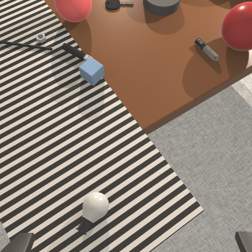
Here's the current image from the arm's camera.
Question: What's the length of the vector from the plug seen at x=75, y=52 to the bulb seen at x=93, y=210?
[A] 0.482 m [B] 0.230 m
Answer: B

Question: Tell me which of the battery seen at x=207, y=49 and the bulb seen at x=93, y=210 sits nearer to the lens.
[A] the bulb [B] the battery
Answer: A

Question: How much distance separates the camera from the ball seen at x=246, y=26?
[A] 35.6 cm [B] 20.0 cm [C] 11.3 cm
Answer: A

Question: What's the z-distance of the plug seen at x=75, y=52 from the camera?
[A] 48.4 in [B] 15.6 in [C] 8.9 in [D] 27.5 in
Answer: B

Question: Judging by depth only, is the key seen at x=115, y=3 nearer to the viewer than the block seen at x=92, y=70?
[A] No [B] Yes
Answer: A

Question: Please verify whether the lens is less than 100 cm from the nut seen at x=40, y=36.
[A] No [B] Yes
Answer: B

